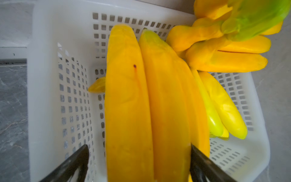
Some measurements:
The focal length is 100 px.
sideways and vertical correction to aim the gripper at the white perforated plastic basket at (45, 94)? Tell me briefly.
7.9 centimeters left and 4.8 centimeters up.
How far forward is the white perforated plastic basket at (45, 94), measured from the fingertips along where the gripper points? Tell me briefly.
1.1 centimeters or so.
